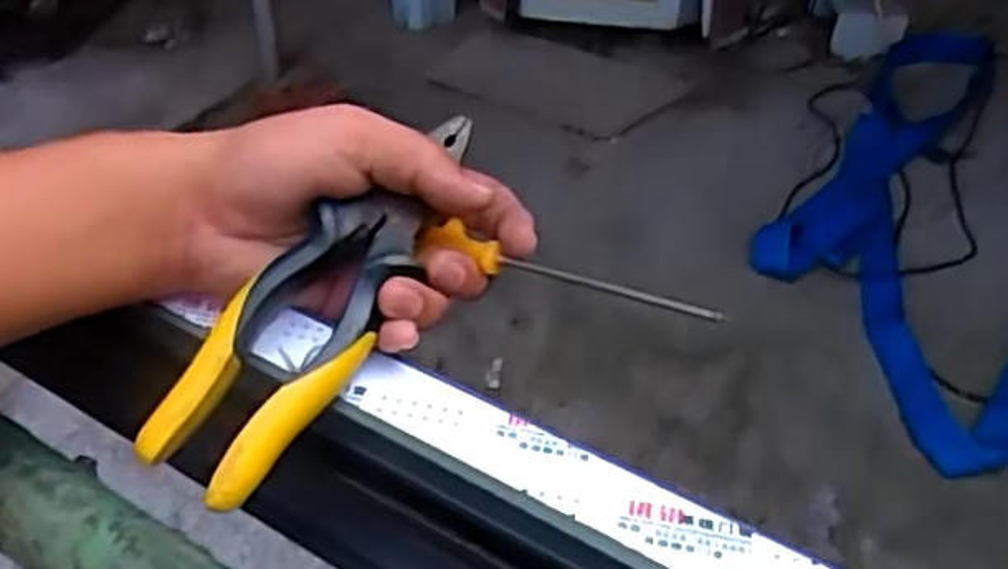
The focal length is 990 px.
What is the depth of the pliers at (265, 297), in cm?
41.5
